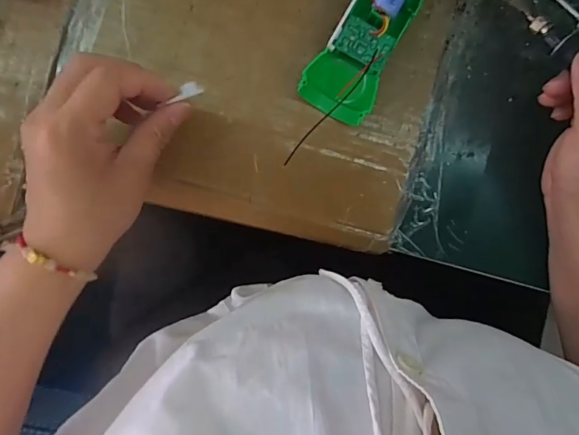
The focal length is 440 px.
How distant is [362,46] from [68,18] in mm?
205

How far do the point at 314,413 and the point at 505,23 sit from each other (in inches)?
11.30

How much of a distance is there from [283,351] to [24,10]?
0.283m

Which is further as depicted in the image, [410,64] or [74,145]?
[410,64]

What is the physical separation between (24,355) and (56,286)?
38 millimetres

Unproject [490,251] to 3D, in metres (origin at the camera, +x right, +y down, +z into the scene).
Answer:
(0.167, 0.026, 0.359)

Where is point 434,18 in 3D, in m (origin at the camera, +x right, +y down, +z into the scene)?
(0.106, -0.145, 0.300)

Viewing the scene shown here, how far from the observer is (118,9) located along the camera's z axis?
0.305 meters

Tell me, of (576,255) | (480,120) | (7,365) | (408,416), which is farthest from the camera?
(480,120)

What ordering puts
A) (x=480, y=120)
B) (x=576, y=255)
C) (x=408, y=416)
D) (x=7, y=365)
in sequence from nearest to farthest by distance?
(x=408, y=416)
(x=7, y=365)
(x=576, y=255)
(x=480, y=120)

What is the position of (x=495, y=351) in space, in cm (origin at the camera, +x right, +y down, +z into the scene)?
(11.4, 7.2, 24.4)

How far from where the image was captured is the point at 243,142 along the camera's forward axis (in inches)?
12.69

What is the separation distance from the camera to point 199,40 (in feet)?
1.016

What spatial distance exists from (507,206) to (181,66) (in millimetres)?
267

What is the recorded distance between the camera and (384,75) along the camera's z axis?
0.311 metres

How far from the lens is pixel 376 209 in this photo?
327 millimetres

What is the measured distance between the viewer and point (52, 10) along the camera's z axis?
297 millimetres

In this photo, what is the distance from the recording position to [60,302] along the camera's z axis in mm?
246

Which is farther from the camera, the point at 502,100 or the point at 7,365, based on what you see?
the point at 502,100

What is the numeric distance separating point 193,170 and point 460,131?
0.200 meters

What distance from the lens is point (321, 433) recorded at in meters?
0.191

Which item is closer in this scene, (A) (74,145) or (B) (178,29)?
(A) (74,145)

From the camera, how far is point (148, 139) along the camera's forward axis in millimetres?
254
